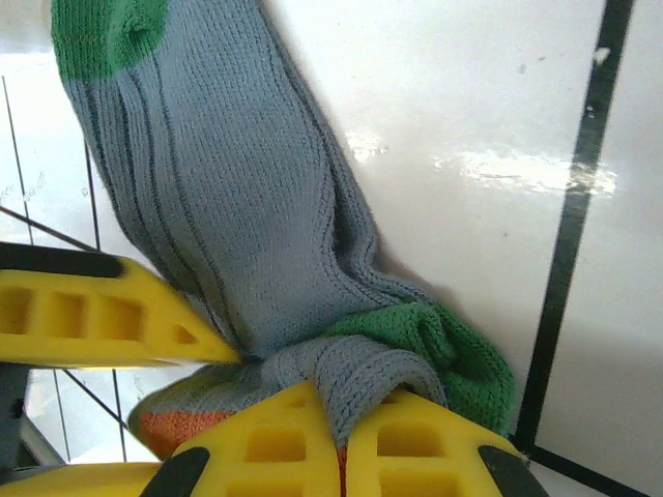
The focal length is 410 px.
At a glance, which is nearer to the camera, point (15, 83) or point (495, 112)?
point (495, 112)

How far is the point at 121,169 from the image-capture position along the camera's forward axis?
136 millimetres

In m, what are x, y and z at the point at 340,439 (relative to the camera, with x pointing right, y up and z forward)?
(0.001, -0.030, 0.065)

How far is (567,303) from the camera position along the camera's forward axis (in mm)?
77

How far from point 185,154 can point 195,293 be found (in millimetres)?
44

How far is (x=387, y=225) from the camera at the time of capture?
9.8 centimetres

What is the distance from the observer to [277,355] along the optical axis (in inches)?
4.24

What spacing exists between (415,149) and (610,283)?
4.5cm

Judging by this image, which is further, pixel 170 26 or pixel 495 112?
pixel 170 26

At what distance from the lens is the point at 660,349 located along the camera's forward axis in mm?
70

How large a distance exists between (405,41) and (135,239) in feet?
0.353

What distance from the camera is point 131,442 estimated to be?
22.9 centimetres

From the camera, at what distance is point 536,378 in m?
0.084

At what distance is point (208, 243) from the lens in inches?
4.88

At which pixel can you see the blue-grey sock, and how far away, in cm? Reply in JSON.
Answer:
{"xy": [228, 207], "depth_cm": 11.7}

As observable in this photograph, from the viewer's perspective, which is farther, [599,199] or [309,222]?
[309,222]

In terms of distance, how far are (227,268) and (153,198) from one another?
0.035 m

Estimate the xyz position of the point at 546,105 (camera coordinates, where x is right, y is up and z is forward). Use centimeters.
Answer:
(3.9, 2.7, 7.3)
